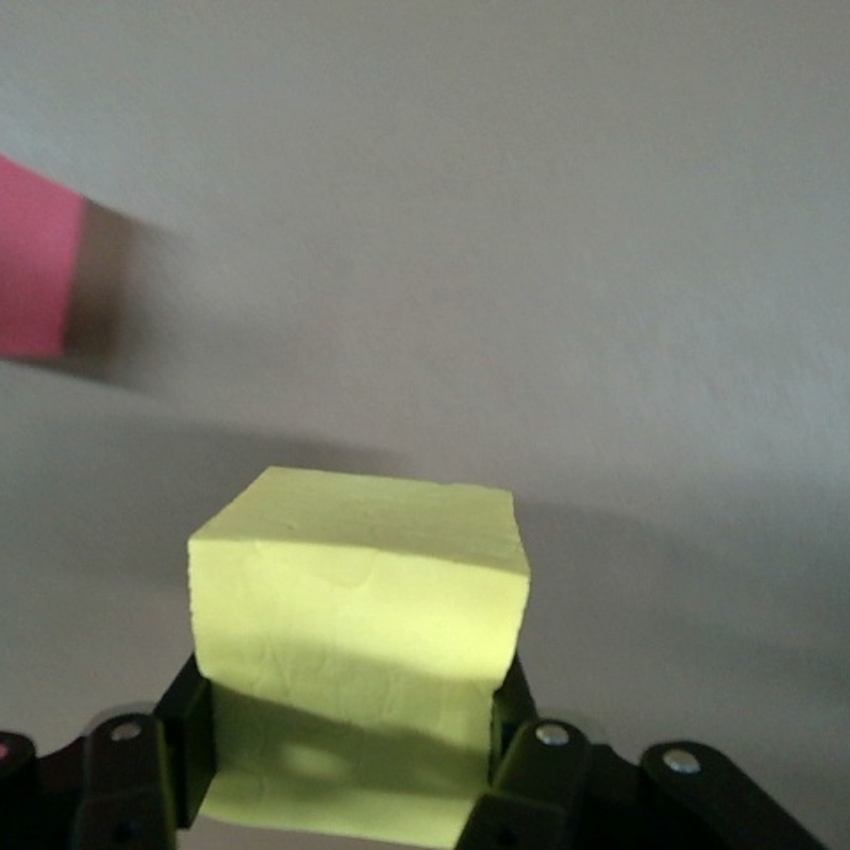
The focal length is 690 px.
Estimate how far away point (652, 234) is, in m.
0.247
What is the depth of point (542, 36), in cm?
24.0
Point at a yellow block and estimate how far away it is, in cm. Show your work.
Position in the image: (356, 601)
Endpoints: (194, 641), (505, 671)
Size in pixels = sqrt((505 - 194)^2 + (671 - 641)^2) = 312 px
True size: about 5.9 cm
Depth = focal length * true size / size in pixels = 690 * 5.9 / 312 = 13.0 cm
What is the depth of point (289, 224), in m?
0.250
